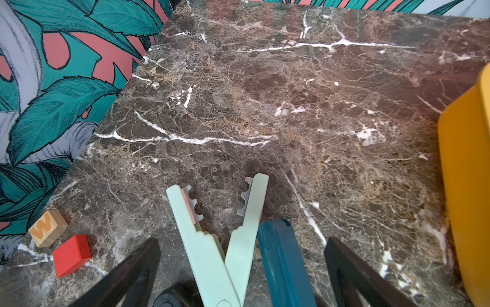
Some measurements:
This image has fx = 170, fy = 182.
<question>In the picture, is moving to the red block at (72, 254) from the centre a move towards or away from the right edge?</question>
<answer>away from</answer>
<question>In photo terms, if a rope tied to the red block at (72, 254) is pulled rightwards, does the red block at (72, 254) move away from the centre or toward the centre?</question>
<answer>toward the centre</answer>
